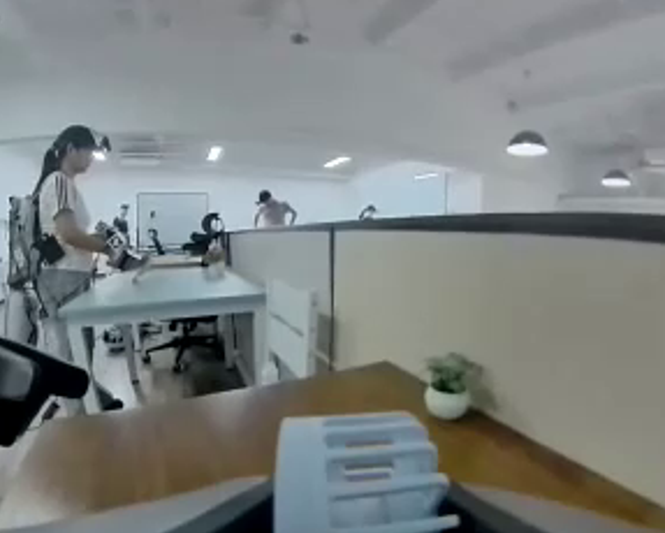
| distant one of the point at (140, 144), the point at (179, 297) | the point at (140, 144) |
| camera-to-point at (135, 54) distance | 343 cm |
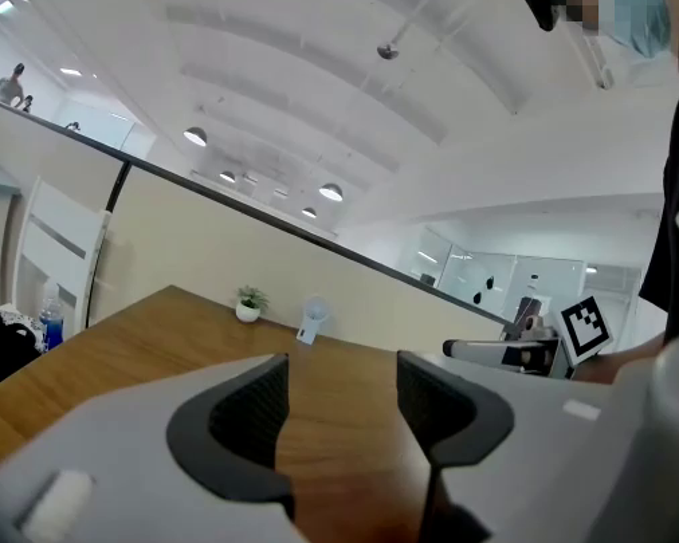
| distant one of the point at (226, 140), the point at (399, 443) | the point at (226, 140) |
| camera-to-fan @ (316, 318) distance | 52 cm |
